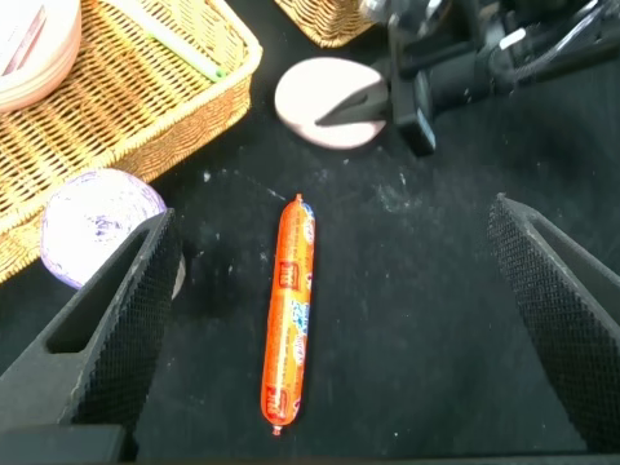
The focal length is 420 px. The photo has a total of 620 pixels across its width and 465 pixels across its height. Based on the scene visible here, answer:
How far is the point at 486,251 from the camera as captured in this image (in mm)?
390

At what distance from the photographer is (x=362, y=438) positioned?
0.314m

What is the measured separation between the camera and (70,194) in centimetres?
20.2

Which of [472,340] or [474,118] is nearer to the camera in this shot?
[472,340]

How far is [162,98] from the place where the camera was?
349 millimetres

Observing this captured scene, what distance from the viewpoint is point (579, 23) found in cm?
25.5

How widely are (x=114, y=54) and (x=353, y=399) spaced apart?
0.345 m

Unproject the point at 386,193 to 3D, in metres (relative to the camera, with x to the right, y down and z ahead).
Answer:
(0.070, -0.036, 0.381)

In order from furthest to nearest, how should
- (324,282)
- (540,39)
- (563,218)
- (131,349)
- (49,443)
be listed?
(563,218) > (324,282) > (540,39) > (131,349) > (49,443)

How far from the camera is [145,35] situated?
1.180ft

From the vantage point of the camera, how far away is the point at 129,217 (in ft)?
0.675

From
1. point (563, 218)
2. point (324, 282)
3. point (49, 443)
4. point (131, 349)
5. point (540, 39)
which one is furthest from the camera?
point (563, 218)

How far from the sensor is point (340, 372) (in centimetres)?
32.5

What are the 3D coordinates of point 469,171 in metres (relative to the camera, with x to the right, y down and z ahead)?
(0.156, -0.060, 0.411)

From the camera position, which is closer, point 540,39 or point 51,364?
point 51,364

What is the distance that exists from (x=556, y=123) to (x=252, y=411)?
0.426 meters

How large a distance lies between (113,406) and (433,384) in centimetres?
30.5

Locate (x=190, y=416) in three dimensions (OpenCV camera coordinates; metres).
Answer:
(-0.084, 0.129, 0.290)

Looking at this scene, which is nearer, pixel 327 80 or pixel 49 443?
pixel 49 443

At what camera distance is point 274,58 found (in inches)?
15.54

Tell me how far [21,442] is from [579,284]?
10.8cm

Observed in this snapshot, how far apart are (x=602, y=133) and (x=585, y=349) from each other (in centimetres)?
48.7

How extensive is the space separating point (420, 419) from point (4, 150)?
378 mm
